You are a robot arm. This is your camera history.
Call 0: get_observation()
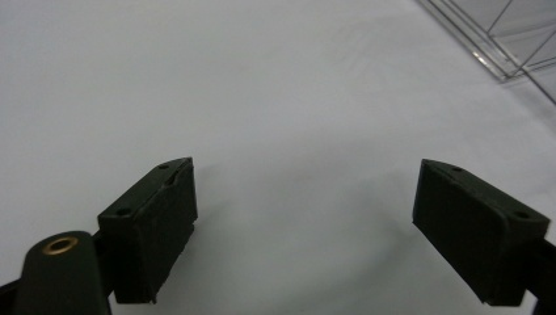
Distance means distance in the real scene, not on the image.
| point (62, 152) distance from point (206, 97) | 66 millimetres. |
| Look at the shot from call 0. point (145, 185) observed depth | 74 millimetres. |
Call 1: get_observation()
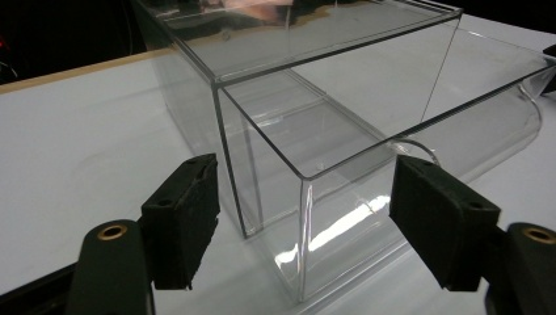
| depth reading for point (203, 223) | 85 millimetres. |
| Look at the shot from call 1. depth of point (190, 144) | 239 millimetres. |
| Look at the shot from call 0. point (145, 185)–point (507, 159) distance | 142 millimetres. |
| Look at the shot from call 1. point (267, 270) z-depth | 169 millimetres. |
